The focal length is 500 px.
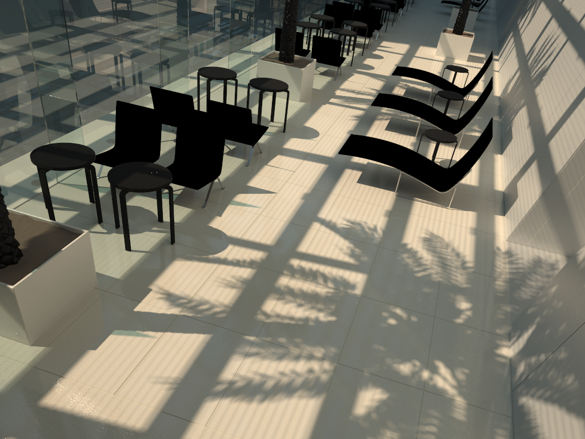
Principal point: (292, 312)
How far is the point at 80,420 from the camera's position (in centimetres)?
387

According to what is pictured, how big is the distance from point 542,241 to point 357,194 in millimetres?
2646

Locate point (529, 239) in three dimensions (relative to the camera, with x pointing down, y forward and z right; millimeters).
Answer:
(-989, 6804, 3235)

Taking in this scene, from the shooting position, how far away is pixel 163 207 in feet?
21.3

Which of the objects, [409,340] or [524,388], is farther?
[409,340]

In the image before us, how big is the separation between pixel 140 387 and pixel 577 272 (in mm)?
4023

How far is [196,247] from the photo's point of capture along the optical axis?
19.4 feet

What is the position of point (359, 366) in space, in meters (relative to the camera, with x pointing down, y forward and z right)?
(0.51, 4.69, 0.63)

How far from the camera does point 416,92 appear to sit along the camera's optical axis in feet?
39.8

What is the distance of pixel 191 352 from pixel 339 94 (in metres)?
8.80

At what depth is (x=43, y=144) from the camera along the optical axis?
6.22 metres

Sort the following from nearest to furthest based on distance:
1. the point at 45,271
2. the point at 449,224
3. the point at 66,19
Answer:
the point at 45,271 → the point at 66,19 → the point at 449,224

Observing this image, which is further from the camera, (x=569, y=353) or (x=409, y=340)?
(x=409, y=340)

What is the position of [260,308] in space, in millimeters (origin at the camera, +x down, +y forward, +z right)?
(-34, 5165, -335)

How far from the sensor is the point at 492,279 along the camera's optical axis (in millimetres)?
6117

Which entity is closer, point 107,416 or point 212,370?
point 107,416

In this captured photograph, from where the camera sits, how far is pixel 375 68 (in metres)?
13.5

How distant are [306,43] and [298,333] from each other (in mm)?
12705

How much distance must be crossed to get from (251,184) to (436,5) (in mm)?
23140

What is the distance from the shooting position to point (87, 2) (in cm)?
625

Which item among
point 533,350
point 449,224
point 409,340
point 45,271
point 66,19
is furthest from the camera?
point 449,224

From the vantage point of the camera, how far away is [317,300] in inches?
212

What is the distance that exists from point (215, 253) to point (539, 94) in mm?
7016
